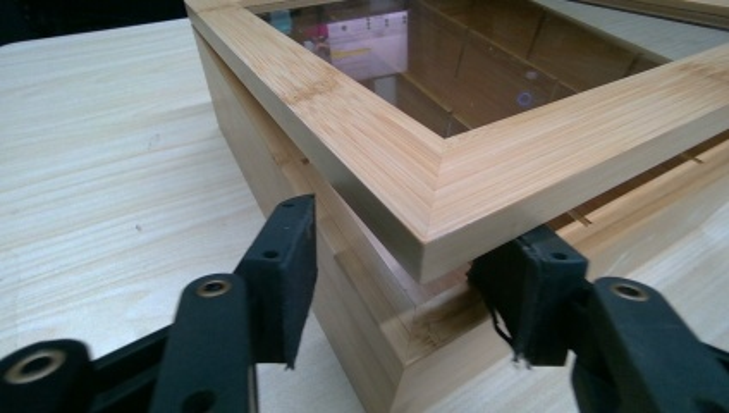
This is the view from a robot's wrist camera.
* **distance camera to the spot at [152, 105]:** 29.2cm.
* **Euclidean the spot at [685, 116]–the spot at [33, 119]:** 37.6cm.
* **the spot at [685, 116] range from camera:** 9.3cm.
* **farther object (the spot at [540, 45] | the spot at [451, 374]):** The spot at [540, 45].
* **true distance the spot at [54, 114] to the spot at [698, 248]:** 44.2cm.
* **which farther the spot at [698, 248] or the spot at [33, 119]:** The spot at [33, 119].
